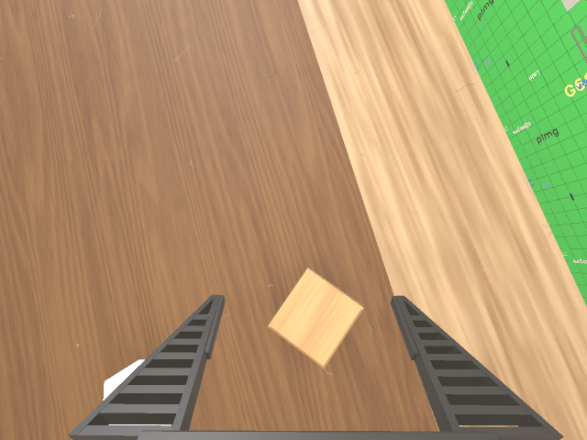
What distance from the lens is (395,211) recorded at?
17.4cm

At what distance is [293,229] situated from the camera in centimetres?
17.5

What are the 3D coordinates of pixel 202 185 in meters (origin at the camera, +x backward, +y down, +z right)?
(-0.181, -0.023, -0.060)

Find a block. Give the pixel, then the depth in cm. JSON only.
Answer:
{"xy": [315, 317], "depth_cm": 14.9}

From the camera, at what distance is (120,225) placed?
18.2 cm

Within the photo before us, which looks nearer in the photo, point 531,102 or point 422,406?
point 422,406

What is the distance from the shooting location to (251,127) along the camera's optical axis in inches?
7.25

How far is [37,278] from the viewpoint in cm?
18.1

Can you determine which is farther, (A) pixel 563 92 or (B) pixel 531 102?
(B) pixel 531 102

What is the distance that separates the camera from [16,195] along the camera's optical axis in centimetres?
18.8

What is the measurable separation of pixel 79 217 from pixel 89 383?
105 millimetres

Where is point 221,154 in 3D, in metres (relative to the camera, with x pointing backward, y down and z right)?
(-0.183, -0.044, -0.048)

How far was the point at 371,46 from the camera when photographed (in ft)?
0.615

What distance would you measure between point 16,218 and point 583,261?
0.684 metres

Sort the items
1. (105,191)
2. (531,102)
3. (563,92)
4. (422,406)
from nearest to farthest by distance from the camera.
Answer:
1. (422,406)
2. (105,191)
3. (563,92)
4. (531,102)

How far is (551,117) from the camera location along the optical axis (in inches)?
15.82

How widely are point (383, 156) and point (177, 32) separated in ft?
0.554

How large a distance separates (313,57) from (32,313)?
0.250m
